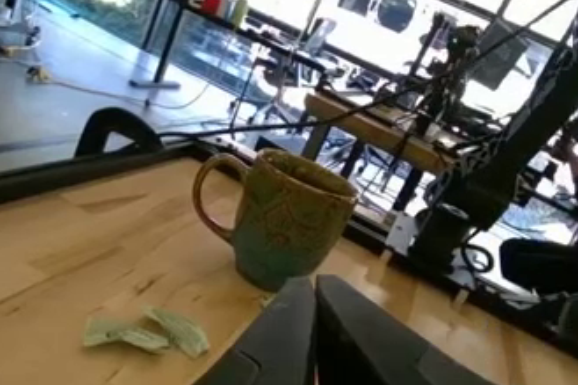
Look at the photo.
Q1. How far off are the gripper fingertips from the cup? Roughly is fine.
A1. 390 mm

